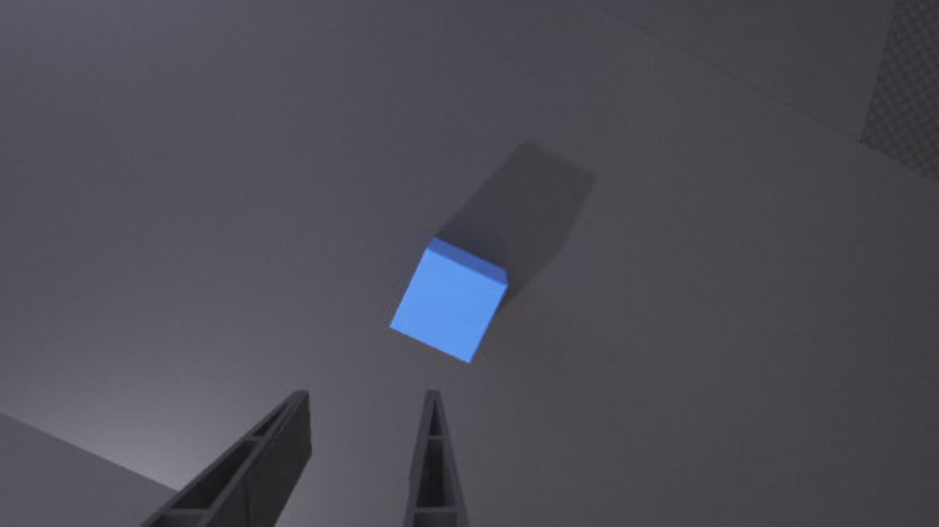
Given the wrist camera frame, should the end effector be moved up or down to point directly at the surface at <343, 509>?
down
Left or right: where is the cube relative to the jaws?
right
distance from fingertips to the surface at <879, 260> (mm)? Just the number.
278
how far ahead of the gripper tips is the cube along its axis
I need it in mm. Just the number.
116
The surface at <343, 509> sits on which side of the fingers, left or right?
left
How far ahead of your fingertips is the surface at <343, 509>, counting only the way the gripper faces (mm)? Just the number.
151
